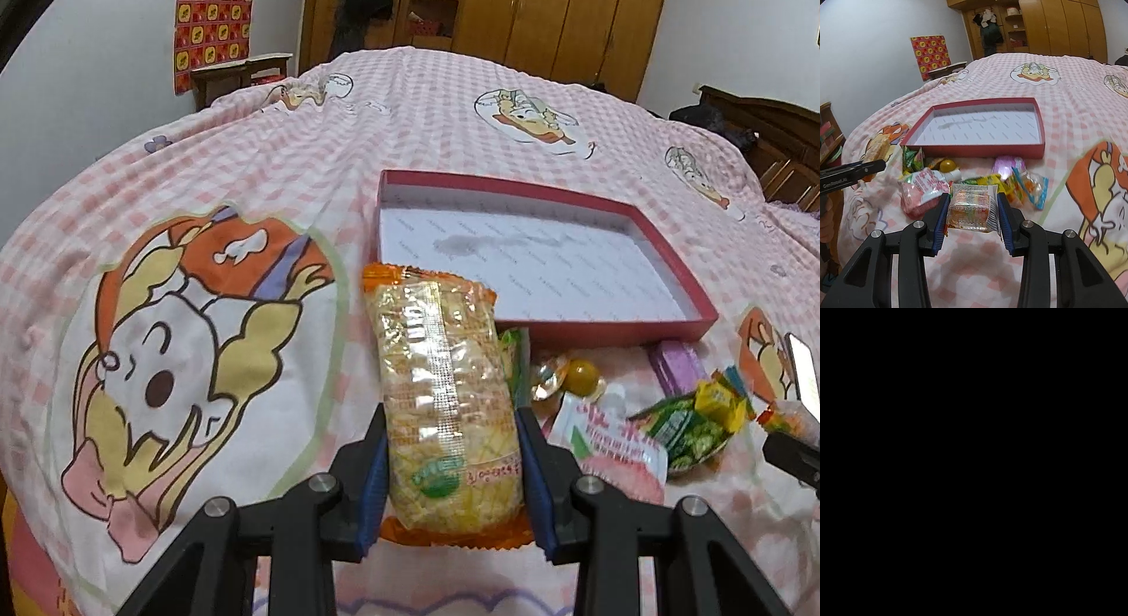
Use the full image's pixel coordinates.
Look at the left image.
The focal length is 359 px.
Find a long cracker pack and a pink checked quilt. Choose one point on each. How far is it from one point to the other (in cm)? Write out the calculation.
Long cracker pack: pixel (436, 385), depth ≈ 10.4 cm
Pink checked quilt: pixel (244, 156), depth ≈ 33.9 cm
Difference across the image ≈ 32.2 cm
Depth difference = 33.9 - 10.4 = 23.5 cm
Distance = √(difference across the image² + depth difference²) = √(32.2² + 23.5²) = 39.9 cm
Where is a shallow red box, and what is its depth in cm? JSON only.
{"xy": [619, 327], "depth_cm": 22.3}
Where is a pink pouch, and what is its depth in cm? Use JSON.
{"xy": [619, 443], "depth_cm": 16.4}
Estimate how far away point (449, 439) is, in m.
0.096
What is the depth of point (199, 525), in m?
0.054
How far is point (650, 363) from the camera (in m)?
0.246
